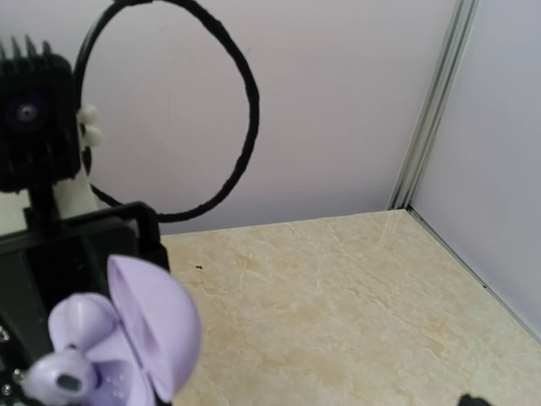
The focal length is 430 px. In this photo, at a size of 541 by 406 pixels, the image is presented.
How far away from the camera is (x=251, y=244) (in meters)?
0.73

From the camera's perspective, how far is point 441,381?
540 millimetres

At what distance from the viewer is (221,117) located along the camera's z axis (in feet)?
2.27

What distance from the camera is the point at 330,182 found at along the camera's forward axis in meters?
0.87

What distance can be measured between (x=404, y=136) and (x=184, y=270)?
1.743 ft

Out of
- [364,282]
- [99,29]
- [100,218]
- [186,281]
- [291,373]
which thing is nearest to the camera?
[99,29]

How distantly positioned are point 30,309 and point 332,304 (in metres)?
0.55

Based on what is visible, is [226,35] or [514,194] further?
[514,194]

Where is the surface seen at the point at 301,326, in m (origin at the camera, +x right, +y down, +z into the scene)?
(0.049, 0.173, 0.594)

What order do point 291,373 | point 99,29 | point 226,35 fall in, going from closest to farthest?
1. point 99,29
2. point 226,35
3. point 291,373

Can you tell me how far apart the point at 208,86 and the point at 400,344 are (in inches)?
18.89

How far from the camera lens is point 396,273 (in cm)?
72.5

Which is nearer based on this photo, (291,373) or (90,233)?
(90,233)

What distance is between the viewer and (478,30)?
0.72 meters

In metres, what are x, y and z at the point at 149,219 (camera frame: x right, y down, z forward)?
(-0.054, 0.007, 0.194)

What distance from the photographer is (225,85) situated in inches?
26.00

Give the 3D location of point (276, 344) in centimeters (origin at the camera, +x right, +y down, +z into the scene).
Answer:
(1.4, 18.8, 55.9)

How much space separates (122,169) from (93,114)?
52.8cm

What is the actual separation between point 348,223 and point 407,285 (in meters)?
0.18

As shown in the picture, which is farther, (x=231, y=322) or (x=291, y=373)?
(x=231, y=322)

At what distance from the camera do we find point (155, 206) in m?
0.74

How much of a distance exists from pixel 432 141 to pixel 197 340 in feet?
2.84

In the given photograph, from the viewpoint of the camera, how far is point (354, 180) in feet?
2.93
